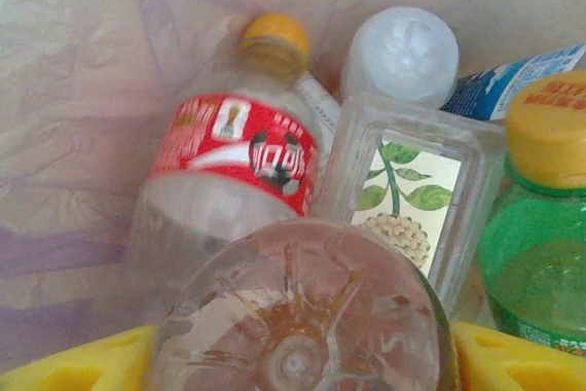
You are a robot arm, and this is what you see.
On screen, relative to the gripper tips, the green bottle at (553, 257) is higher.
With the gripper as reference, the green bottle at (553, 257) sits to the right.
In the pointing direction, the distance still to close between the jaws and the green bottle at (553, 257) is 2.7 centimeters.
